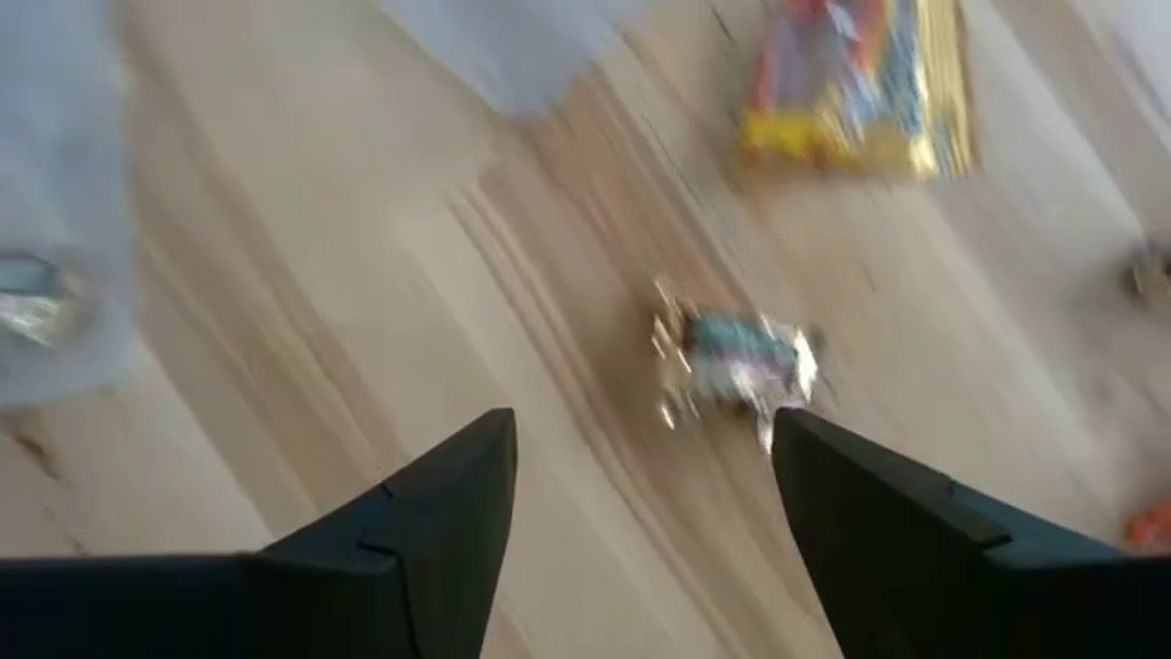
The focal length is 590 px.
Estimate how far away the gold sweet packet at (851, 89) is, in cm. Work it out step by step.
True size ≈ 6.1 cm
Edge pixels: (754, 89), (966, 89)
Size in the image = 966 - 754 = 212 px
Depth = focal length · true size / size in the image = 590 · 6.1 / 212 = 17.0 cm
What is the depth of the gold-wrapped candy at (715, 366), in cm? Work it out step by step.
True size ≈ 4.6 cm
Edge pixels: (656, 350), (811, 393)
Size in the image = √((811 - 656)² + (393 - 350)²) = 161 px
Depth = focal length · true size / size in the image = 590 · 4.6 / 161 = 16.9 cm
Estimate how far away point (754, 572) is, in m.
0.17
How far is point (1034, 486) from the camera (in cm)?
16.8
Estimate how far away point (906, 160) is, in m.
0.17
